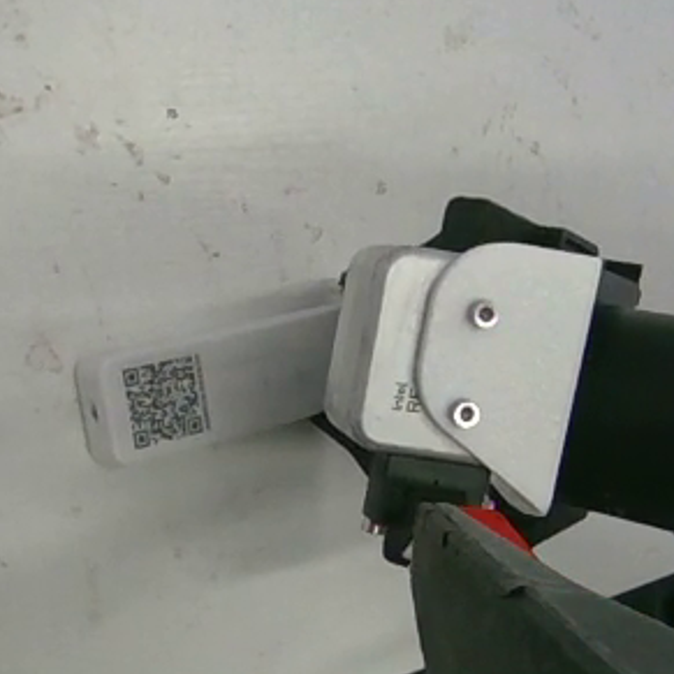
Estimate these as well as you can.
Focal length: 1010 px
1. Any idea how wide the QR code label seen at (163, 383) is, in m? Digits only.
0.026
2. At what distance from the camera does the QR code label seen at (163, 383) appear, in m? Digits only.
0.320
